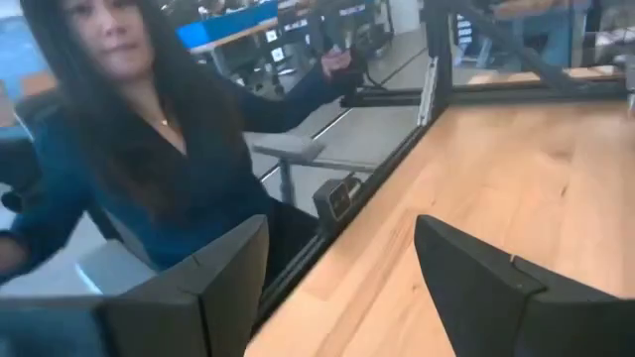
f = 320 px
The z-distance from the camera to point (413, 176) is 50.6 cm.
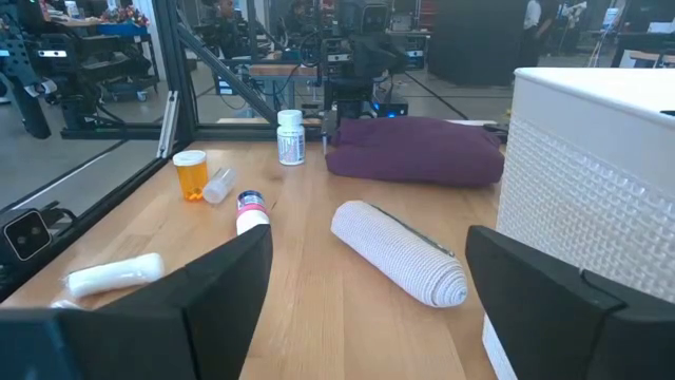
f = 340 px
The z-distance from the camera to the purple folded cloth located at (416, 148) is 55.7 cm.
